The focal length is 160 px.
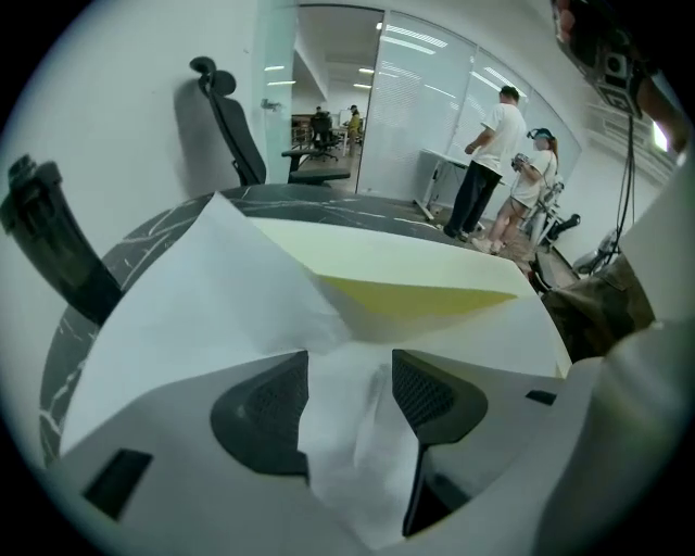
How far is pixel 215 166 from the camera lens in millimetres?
673

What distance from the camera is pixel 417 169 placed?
189.9cm

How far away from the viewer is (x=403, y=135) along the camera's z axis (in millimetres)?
1620

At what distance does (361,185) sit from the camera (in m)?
2.170

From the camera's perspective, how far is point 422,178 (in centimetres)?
196.7

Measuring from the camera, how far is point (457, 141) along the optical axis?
1534 mm

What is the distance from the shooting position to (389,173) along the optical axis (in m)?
1.996

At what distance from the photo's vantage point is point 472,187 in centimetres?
119.9
